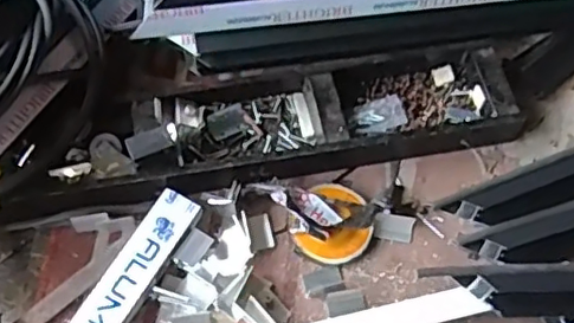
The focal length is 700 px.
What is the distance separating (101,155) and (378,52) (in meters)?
0.30

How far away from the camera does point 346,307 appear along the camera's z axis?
2.056 feet

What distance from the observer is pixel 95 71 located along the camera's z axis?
68.0 cm

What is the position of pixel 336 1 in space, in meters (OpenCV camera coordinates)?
(0.049, -0.158, 0.705)

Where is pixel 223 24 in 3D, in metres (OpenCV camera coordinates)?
(-0.064, -0.137, 0.710)

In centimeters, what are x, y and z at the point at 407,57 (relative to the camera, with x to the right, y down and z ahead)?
(12.6, -10.9, 74.5)

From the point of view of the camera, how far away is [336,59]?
73.9cm

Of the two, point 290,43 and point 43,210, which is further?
point 290,43

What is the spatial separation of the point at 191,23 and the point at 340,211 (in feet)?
0.78

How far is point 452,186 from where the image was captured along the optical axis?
0.69 meters

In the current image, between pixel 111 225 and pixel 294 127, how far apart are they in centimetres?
21.0

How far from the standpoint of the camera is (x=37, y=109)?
2.114ft

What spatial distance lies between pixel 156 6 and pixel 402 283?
35.7cm

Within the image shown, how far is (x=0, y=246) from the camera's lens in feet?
2.14

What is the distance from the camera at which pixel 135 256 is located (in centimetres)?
62.6

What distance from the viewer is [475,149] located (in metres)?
0.72

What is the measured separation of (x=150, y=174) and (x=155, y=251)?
0.251 feet

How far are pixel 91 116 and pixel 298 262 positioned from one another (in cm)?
24.5

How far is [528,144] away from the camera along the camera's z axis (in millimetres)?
720

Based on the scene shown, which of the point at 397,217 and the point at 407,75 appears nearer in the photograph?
the point at 397,217

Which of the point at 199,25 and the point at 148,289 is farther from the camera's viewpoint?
the point at 199,25
